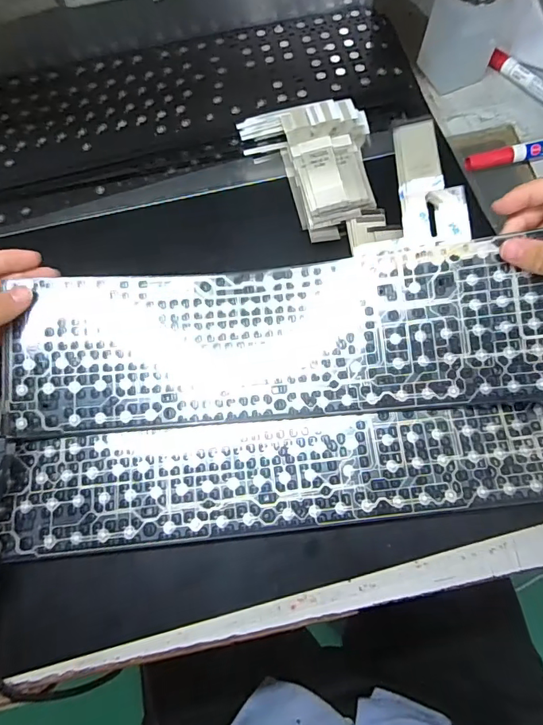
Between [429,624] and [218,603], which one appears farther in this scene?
[429,624]

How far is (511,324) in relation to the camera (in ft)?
1.064

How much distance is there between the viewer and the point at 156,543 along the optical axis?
32.9cm

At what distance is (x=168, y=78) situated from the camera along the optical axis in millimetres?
435

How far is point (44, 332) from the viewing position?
0.356 meters

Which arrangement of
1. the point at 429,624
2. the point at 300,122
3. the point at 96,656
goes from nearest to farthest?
1. the point at 96,656
2. the point at 300,122
3. the point at 429,624

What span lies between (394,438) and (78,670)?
0.269 m

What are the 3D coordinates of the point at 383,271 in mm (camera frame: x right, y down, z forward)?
(89, -72, 348)

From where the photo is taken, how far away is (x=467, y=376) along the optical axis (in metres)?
0.333

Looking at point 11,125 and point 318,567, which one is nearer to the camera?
point 318,567

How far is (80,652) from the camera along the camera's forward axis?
1.046 feet

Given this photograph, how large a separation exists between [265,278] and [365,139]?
16.9 centimetres

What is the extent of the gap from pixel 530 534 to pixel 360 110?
1.246ft

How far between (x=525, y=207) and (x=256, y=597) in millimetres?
337

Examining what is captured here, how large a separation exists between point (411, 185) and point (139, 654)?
39.4 cm

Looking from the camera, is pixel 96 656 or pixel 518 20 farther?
pixel 518 20

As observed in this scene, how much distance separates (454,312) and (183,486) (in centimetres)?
24.2

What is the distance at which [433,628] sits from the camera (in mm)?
545

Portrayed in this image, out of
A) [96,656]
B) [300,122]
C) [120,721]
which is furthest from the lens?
[120,721]

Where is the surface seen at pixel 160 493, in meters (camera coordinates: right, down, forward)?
(-0.081, 0.096, 0.339)

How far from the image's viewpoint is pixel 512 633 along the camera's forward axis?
0.529 meters

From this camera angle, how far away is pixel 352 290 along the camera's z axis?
0.356 m

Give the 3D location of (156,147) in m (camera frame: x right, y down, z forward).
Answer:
(-0.109, -0.204, 0.420)
